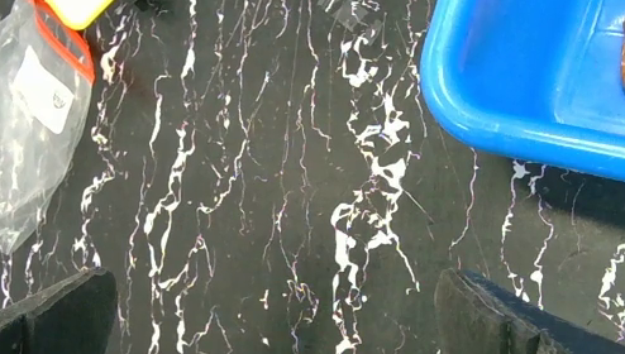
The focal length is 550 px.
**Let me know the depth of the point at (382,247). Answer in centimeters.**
about 40.1 centimeters

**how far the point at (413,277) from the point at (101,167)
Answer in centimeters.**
about 36.8 centimeters

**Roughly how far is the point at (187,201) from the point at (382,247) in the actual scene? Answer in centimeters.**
about 20.4 centimeters

